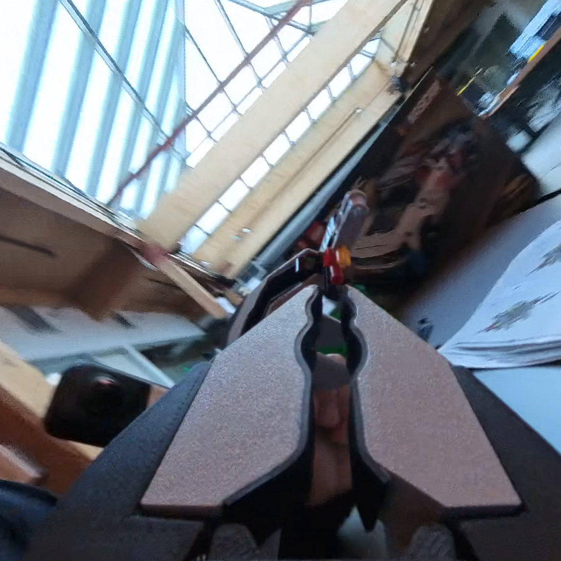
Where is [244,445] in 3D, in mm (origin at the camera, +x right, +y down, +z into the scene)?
(-6, 32, 73)

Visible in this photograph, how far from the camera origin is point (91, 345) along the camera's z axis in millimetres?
4680

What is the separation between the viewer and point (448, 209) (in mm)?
721

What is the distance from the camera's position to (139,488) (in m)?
0.066

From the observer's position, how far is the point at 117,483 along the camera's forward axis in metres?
0.068

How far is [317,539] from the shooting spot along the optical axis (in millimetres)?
261

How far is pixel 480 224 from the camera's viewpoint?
2.301 feet

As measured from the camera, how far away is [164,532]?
0.059 metres

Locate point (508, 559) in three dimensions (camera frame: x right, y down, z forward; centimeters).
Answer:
(3.4, 4.1, 4.8)

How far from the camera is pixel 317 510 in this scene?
239 millimetres

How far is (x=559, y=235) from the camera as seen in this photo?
1.238 ft

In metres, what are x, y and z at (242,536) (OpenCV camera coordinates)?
(-0.005, 0.039, 0.056)
